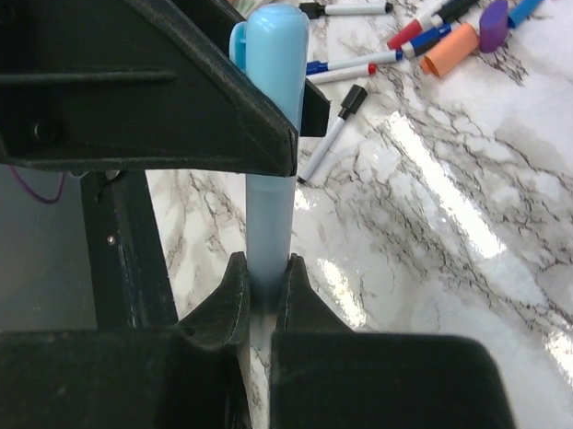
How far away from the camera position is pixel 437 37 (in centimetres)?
30.7

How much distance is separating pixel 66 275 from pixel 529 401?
0.53 metres

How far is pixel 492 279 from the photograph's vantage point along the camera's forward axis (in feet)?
0.82

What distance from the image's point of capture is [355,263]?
302 millimetres

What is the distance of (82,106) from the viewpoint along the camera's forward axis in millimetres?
103

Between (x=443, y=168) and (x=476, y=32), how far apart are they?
12.2 cm

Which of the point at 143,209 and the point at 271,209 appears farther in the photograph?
the point at 143,209

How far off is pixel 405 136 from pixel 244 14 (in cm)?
27.2

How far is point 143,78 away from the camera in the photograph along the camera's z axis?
0.09 metres

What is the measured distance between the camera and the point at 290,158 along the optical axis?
9.8 centimetres

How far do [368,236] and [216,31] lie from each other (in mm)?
225

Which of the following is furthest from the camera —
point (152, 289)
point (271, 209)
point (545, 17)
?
point (152, 289)

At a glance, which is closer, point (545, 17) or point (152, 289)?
point (545, 17)

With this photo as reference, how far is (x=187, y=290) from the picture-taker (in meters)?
0.39

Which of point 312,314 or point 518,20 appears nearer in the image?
point 312,314

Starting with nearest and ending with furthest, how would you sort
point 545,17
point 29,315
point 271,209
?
point 271,209
point 545,17
point 29,315

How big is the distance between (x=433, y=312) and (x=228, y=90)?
0.774 ft

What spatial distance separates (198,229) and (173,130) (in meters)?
0.31

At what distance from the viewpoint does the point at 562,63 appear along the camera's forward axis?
0.26 metres

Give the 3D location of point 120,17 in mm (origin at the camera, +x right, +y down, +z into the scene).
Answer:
(-42, -50, 90)

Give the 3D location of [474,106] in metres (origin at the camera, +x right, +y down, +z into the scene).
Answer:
(0.151, -0.087, 0.287)

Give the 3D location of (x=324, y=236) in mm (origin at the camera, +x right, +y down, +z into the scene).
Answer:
(34, 19, 323)

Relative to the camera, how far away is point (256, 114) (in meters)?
0.09
